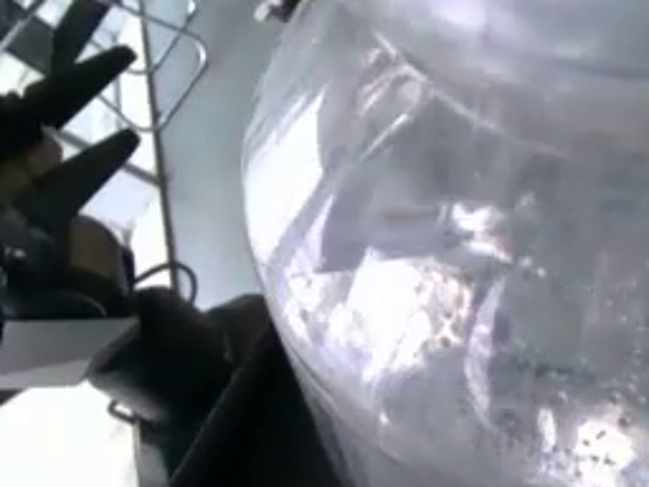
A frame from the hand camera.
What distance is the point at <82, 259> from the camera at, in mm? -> Approximately 532 mm.
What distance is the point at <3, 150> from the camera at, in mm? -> Approximately 512 mm.
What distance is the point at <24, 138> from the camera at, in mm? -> Approximately 529 mm.
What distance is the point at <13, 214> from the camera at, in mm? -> Approximately 488 mm.
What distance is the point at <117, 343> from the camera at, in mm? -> Approximately 547 mm.
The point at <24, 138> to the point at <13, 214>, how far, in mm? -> Approximately 61 mm.
